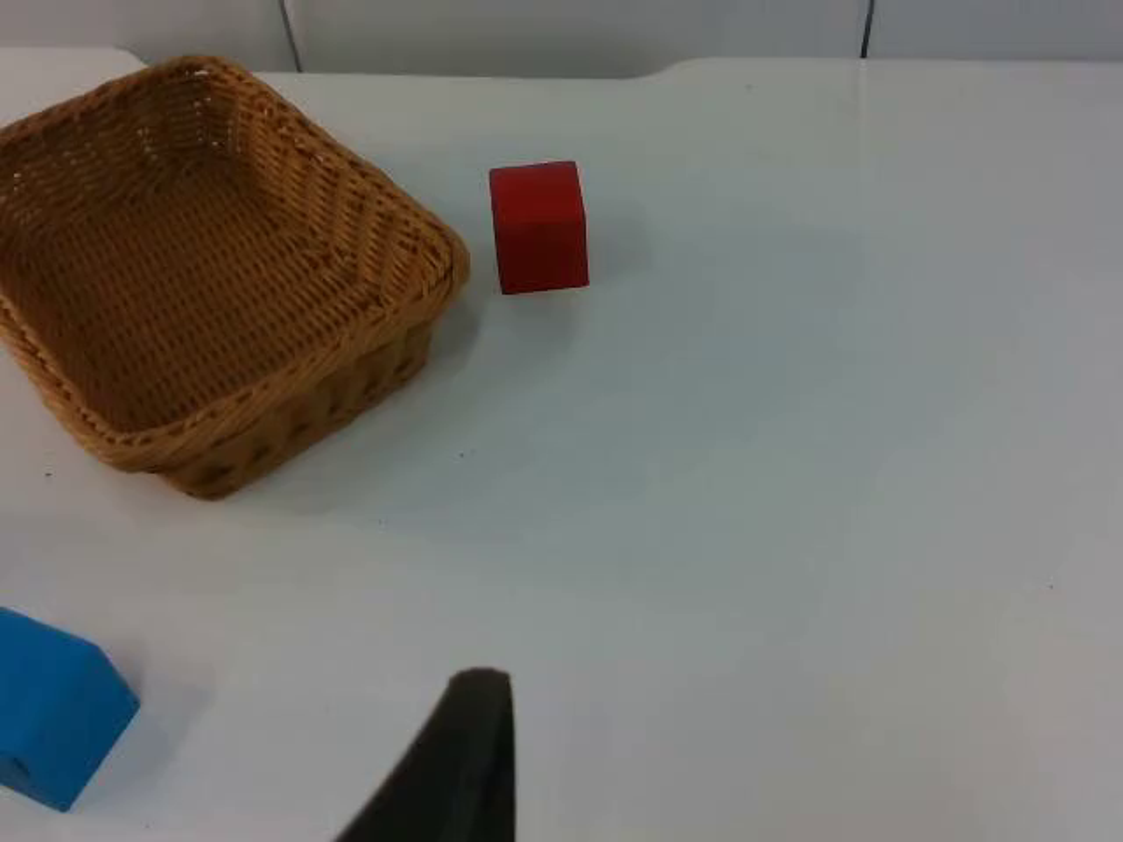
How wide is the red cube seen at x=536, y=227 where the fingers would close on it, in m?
0.049 meters.
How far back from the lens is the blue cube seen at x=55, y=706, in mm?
387 millimeters.
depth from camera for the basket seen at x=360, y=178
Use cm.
55.2 centimeters.
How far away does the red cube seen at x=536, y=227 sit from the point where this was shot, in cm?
55.0 centimeters.
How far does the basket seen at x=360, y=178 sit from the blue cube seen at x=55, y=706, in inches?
11.6 inches.
